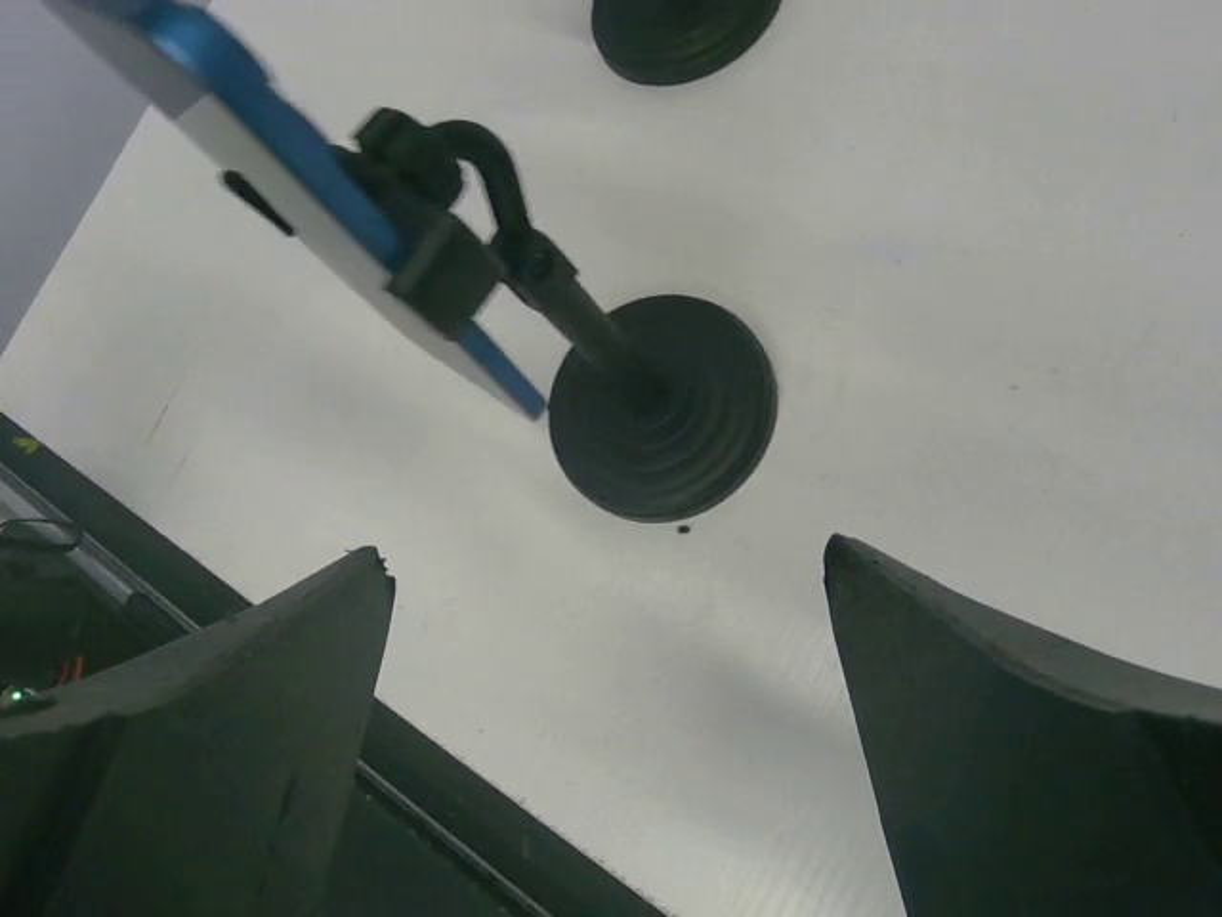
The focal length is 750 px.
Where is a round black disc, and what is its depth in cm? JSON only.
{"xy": [663, 459], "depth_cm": 34.4}
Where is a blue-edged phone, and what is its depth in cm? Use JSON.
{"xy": [172, 48], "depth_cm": 11.3}
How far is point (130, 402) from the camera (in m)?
0.506
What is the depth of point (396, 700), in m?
0.373
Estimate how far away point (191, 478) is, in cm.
46.5
